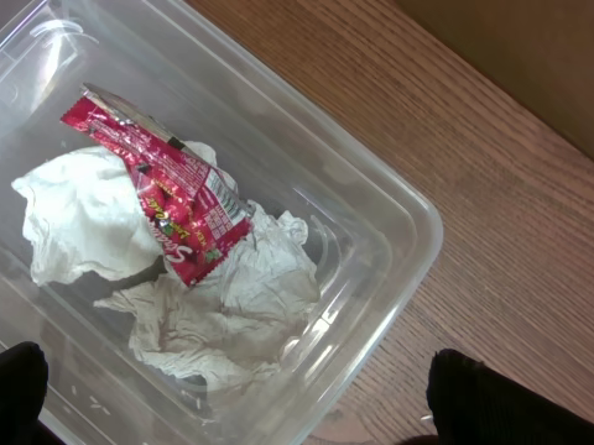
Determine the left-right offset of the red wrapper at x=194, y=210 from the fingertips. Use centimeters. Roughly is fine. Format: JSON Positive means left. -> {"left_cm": 3}
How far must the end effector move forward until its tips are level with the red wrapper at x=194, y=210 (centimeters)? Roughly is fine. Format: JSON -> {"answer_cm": 16}
